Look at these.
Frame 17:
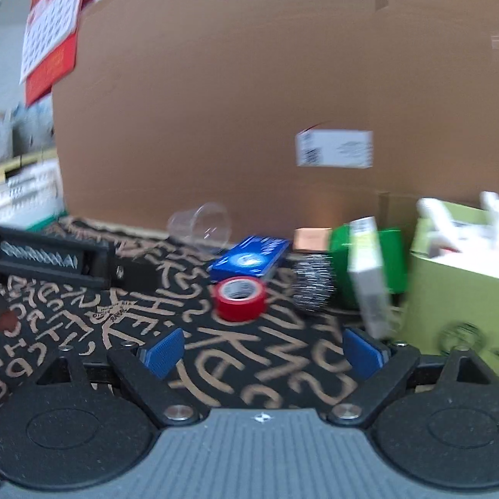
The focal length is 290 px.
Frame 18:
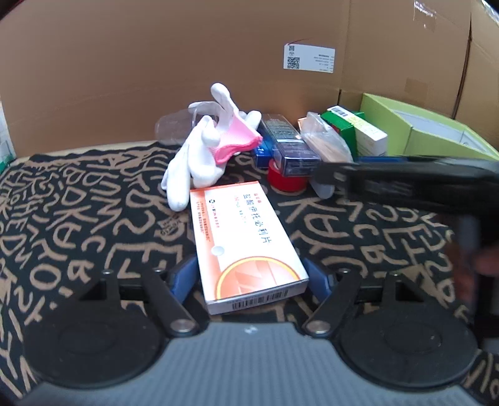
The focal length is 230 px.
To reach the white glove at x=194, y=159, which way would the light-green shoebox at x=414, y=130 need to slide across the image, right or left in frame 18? left
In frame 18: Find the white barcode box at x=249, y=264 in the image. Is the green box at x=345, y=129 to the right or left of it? right
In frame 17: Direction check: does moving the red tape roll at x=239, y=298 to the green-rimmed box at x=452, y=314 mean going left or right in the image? right
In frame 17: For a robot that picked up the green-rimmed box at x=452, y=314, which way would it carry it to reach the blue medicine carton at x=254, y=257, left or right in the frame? left
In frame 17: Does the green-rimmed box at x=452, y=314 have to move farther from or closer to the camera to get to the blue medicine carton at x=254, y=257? farther
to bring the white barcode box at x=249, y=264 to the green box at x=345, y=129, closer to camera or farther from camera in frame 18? farther
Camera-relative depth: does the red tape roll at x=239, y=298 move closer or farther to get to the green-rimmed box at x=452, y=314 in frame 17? closer
